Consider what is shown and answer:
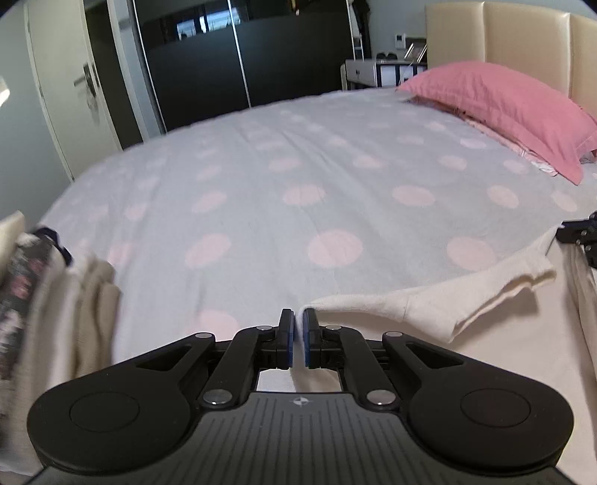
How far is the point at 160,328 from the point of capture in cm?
28.5

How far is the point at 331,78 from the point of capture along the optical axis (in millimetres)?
1912

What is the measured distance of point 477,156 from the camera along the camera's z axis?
535 millimetres

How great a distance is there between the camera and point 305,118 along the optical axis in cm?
86.1

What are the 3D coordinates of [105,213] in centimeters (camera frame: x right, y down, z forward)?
(-47.4, -9.2, 55.7)

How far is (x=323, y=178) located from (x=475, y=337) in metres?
0.377

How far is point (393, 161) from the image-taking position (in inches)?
21.07

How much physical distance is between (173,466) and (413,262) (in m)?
0.327

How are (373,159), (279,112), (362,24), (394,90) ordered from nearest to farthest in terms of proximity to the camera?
1. (373,159)
2. (279,112)
3. (394,90)
4. (362,24)

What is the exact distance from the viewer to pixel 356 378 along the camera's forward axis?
0.069 meters

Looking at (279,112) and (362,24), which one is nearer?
(279,112)

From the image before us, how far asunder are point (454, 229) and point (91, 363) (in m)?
0.475

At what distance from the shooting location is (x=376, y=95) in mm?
1089

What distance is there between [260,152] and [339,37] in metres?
1.839

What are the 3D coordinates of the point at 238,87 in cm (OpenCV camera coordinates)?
(-47.0, -123.1, 181.3)

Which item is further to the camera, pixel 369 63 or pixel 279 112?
pixel 369 63

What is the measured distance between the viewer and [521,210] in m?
0.368
